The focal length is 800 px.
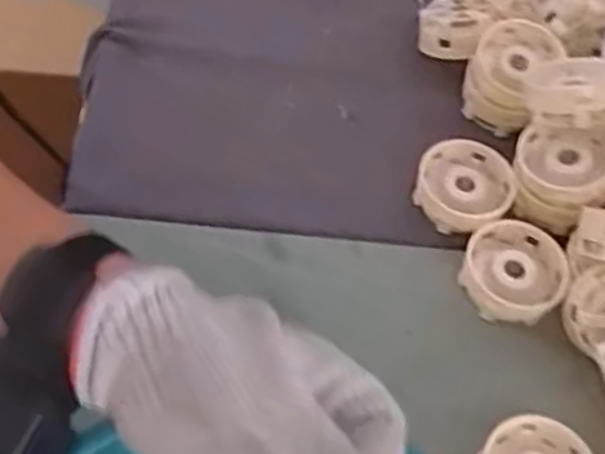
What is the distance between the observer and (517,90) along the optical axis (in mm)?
599

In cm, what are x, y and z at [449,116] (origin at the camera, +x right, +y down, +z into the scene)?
(11.6, -8.7, 63.5)

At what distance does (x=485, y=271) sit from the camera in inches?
21.37

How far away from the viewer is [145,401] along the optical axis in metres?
0.317

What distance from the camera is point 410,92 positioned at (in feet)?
2.115

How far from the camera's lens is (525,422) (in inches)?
19.14

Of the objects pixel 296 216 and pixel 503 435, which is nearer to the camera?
pixel 503 435

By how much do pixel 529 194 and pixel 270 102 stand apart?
0.211 meters

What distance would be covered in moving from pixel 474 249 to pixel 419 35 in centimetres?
20.3

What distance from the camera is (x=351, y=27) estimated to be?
26.89 inches

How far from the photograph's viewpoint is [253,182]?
0.603 m

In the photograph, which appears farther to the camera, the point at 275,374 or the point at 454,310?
the point at 454,310

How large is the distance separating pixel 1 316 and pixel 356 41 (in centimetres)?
41.8

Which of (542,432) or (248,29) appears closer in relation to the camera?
(542,432)

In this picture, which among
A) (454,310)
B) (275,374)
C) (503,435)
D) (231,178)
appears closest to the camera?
(275,374)

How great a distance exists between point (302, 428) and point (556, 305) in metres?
0.288

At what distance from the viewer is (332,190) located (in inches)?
23.48

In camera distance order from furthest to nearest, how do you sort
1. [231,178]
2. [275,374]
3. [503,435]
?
[231,178] > [503,435] > [275,374]

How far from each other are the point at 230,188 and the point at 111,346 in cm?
29.8

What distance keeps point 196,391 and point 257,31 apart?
0.425m

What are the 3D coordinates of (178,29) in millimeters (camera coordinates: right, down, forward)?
(-101, -162, 654)

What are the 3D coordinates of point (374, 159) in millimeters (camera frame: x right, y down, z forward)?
(55, -51, 611)

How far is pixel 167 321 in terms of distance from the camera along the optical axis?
310 mm
